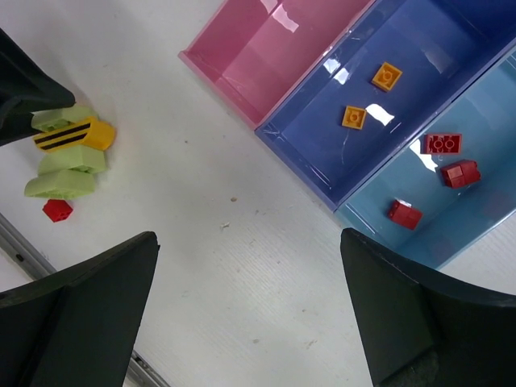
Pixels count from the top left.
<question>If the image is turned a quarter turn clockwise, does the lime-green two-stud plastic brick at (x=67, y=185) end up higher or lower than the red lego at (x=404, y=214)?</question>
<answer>Higher.</answer>
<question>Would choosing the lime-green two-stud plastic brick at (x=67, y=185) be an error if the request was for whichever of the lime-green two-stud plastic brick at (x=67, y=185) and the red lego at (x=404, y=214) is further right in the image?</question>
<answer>Yes.</answer>
